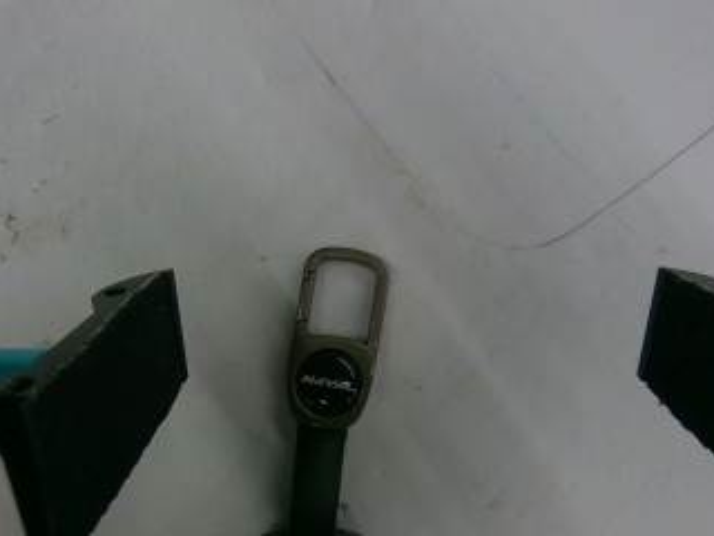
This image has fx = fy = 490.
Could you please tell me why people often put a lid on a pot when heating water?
A lid keeps the heat in, so the water boils sooner.

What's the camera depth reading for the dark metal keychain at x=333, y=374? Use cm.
approximately 11.4 cm

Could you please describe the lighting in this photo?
Rather dim and greyish

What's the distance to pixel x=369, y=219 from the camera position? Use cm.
approximately 12.5 cm

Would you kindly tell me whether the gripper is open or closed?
It is open

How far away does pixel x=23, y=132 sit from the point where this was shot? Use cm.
approximately 12.3 cm

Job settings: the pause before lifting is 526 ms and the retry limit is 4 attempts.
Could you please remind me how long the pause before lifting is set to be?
The pause before lifting is set to 526 ms.

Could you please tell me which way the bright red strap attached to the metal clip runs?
The strap is actually black rather than bright red, and it runs down toward the bottom edge of the photo.

